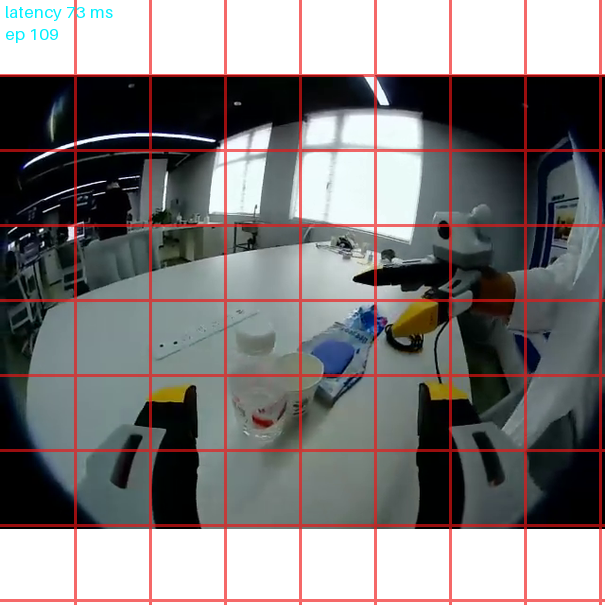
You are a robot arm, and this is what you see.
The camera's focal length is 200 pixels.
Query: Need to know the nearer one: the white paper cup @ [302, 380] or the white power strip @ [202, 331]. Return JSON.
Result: {"value": "white paper cup"}
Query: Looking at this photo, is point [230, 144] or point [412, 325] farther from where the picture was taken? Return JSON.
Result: {"value": "point [230, 144]"}
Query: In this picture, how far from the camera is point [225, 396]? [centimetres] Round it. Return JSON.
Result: {"value_cm": 27}
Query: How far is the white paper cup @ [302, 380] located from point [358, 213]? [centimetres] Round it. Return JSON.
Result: {"value_cm": 245}
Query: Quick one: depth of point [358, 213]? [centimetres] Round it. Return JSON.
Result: {"value_cm": 229}
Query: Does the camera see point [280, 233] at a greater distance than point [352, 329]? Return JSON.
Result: {"value": true}
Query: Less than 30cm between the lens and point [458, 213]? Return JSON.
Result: {"value": true}
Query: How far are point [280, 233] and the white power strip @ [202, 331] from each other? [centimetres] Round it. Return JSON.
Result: {"value_cm": 281}
